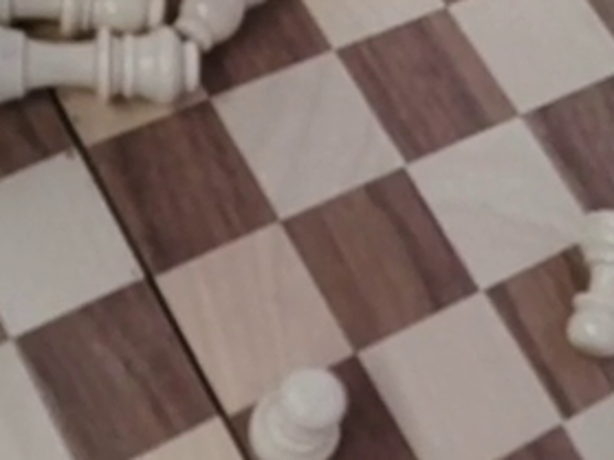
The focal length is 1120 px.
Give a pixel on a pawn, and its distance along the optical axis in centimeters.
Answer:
(300, 419), 17.8 centimeters

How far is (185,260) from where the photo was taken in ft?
0.705

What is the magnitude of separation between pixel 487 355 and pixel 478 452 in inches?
0.77

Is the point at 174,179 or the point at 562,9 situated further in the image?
the point at 562,9

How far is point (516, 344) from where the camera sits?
218 mm

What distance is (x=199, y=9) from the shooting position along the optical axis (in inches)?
8.86

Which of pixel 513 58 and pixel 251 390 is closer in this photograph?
pixel 251 390

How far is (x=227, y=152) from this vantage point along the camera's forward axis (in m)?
0.226

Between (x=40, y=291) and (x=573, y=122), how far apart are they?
0.119 m

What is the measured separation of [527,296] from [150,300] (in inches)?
2.94

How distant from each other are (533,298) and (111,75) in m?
0.094

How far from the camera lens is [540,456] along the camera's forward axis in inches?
8.24

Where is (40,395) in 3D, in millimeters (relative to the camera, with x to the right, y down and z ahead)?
(-49, 30, 200)

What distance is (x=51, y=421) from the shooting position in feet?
0.651

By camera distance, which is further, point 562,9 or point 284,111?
point 562,9

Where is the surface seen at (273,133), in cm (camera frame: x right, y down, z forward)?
(-0.7, -2.0, 22.9)

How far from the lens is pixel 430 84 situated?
0.240 meters

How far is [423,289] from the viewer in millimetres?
220
